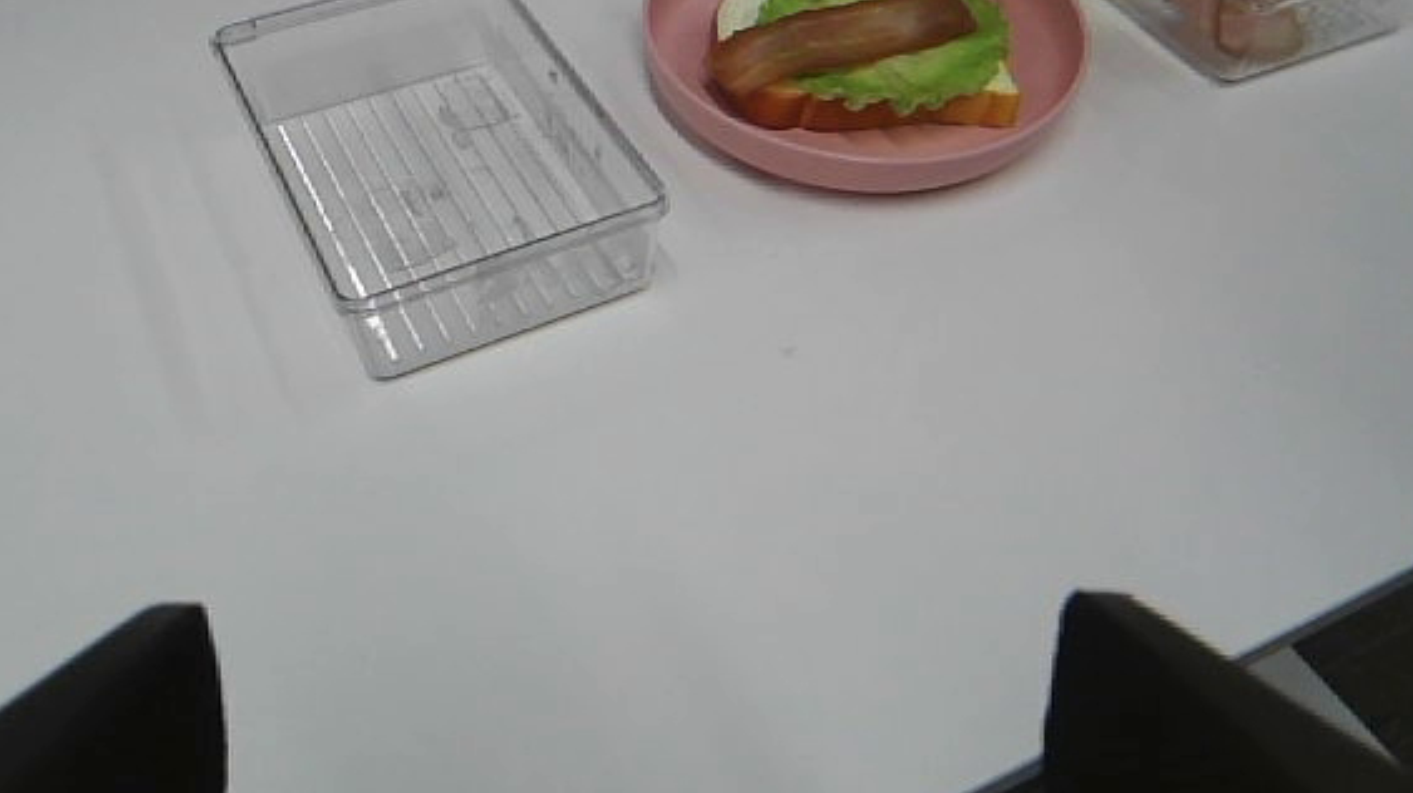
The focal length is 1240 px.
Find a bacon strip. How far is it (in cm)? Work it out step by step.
Location: (847, 36)
Edge pixels: (712, 69), (965, 3)
Size in the image = √((965 - 712)² + (69 - 3)²) = 261 px
Real size ≈ 12.0 cm
Depth = focal length × real size / size in the image = 1240 × 12.0 / 261 = 57.0 cm
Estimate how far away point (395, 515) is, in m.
0.435
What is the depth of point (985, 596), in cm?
41.1
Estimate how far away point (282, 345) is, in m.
0.488
